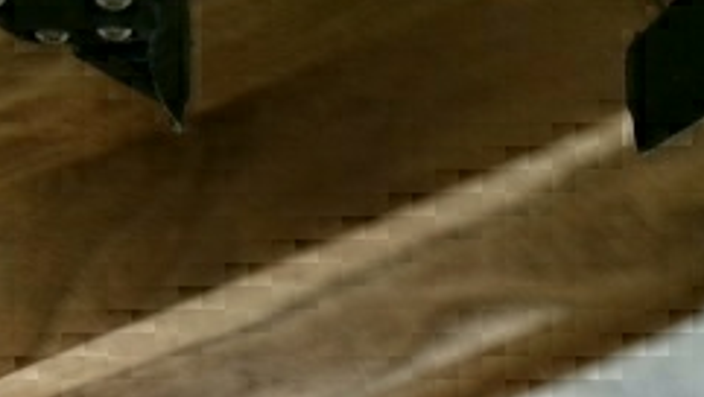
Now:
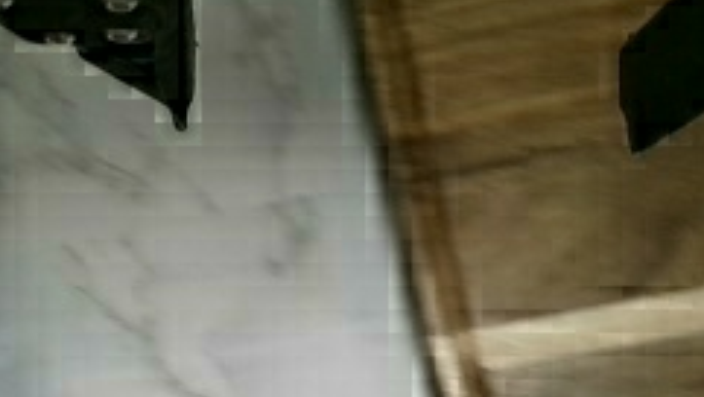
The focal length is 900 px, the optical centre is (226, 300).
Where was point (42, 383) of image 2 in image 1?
out of view
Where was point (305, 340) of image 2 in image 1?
out of view
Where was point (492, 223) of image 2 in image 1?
out of view
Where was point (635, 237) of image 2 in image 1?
[23, 312]
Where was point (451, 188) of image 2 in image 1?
out of view
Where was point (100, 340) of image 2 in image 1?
out of view
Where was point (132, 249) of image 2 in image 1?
out of view
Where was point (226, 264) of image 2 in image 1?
out of view
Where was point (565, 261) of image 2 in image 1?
out of view
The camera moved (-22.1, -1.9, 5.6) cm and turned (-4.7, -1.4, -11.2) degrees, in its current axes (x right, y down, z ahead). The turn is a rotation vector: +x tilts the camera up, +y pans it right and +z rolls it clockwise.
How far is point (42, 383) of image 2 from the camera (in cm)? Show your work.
In image 1: out of view, so can't triangulate
Depth by eye ≈ 34.5 cm
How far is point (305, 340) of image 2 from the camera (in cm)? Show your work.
In image 1: out of view, so can't triangulate
Depth by eye ≈ 34.2 cm
